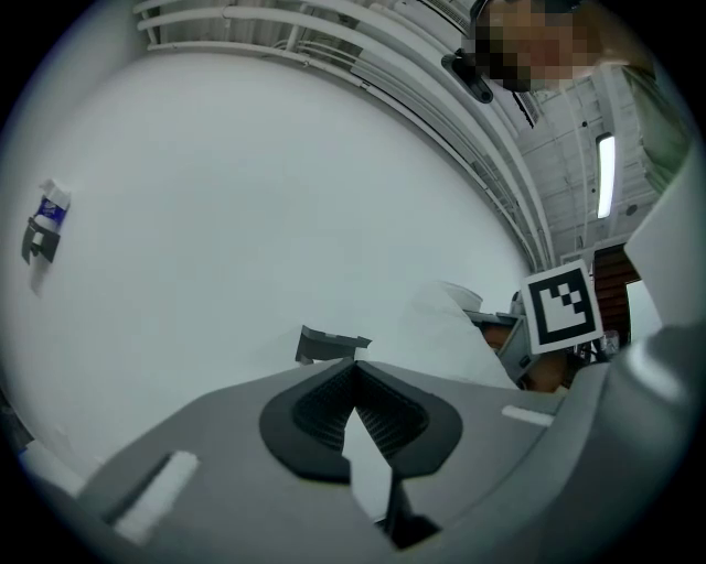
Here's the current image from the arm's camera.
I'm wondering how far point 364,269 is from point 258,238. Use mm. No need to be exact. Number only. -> 320
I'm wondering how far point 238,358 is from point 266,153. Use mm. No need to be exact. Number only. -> 627
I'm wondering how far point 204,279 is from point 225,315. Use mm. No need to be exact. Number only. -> 102
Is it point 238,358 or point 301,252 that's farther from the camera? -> point 301,252
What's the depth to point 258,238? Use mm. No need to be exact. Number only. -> 395
